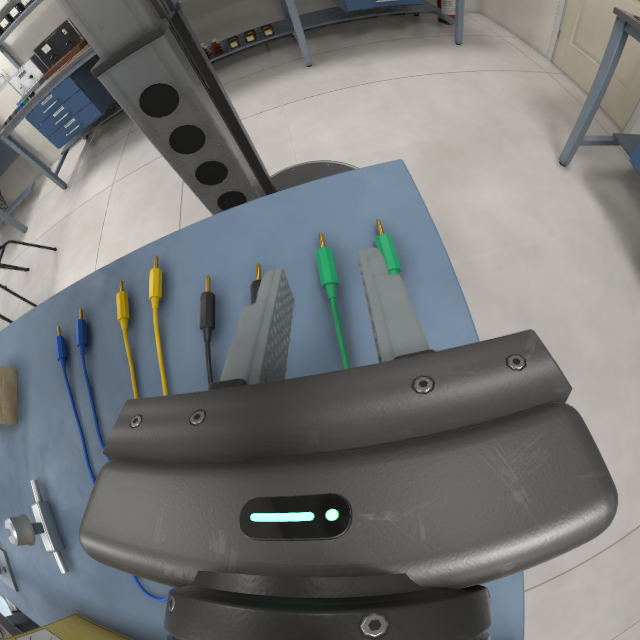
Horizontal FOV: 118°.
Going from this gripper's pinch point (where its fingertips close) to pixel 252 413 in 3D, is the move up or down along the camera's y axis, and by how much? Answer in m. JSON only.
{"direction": "down", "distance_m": 0.042}

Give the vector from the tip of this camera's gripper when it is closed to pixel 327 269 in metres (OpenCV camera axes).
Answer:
(0.003, -0.015, 0.070)

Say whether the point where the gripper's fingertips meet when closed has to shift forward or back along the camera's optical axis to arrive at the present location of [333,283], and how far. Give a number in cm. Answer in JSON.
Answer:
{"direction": "forward", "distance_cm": 6.9}

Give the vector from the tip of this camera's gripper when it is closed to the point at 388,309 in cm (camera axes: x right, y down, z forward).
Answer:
(2.0, 1.8, -5.1)

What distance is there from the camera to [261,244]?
0.26 metres

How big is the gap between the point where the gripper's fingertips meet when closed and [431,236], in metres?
0.12

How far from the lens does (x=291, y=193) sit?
265mm

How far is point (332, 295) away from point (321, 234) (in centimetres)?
5.3

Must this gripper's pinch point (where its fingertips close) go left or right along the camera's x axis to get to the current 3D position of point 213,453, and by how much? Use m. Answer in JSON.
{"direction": "left", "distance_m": 0.024}

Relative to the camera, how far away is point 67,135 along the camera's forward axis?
1400 mm

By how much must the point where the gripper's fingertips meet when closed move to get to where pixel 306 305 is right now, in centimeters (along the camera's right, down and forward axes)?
(-1.2, 1.1, 7.9)

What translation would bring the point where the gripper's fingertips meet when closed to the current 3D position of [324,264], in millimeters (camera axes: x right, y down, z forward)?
(1, -18, 72)

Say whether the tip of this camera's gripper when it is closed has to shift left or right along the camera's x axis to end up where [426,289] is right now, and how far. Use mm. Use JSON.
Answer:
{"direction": "right", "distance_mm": 74}

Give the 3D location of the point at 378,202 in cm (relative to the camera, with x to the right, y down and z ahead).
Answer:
(4.9, -9.8, 24.4)

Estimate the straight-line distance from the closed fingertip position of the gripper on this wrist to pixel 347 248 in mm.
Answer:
94

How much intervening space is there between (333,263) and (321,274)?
0.01 meters

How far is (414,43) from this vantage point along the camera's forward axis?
1.49 metres

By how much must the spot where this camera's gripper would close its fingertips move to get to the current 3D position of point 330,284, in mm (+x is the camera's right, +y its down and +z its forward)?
(5, -4, 69)

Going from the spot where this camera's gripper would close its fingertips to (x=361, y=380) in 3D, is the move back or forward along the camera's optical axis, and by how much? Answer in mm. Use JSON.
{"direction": "back", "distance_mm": 87}
